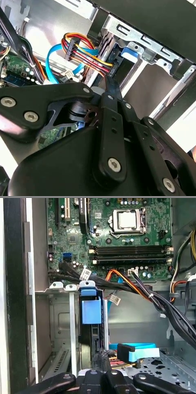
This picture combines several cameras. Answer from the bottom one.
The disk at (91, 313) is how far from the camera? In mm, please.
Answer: The disk at (91, 313) sits about 179 millimetres away.
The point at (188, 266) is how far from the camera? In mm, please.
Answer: The point at (188, 266) sits about 337 millimetres away.
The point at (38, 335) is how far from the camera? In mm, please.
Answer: The point at (38, 335) sits about 241 millimetres away.
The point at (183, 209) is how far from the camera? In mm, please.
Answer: The point at (183, 209) sits about 300 millimetres away.
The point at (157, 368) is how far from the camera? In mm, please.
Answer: The point at (157, 368) sits about 271 millimetres away.
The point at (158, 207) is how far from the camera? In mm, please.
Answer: The point at (158, 207) sits about 327 millimetres away.
